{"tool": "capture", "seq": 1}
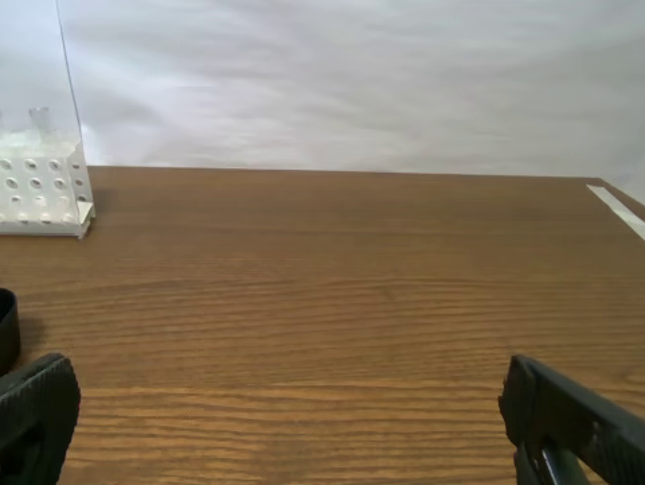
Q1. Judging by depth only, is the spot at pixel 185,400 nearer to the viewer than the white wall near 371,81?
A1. yes

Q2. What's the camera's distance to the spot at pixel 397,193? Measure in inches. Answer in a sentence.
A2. I'd say 23 inches.

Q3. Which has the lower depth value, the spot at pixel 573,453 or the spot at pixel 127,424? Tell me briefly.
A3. Closer: the spot at pixel 573,453

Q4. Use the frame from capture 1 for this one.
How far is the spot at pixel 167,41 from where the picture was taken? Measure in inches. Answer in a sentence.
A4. Its depth is about 20 inches.

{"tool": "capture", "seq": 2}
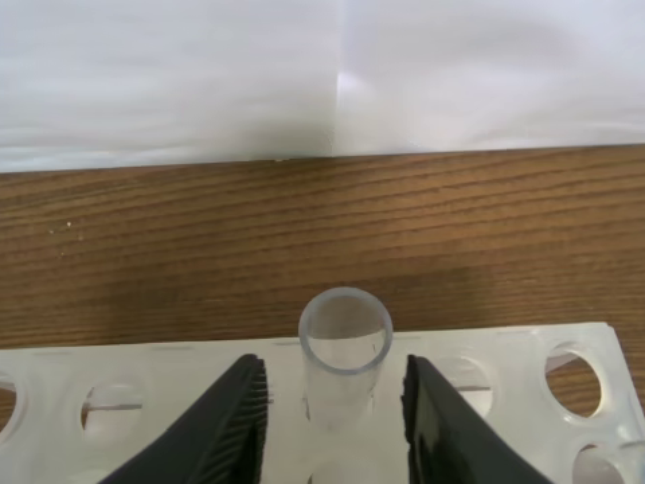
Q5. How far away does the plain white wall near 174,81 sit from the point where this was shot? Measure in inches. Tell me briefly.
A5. About 8 inches.

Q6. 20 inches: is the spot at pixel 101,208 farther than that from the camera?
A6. no

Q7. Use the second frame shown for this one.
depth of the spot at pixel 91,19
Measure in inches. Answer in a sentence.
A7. That's 7 inches.

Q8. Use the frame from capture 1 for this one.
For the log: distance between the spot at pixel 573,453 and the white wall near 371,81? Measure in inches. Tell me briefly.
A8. Somewhere around 22 inches.

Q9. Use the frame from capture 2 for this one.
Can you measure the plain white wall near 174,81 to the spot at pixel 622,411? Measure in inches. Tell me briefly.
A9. About 8 inches, straight-line.

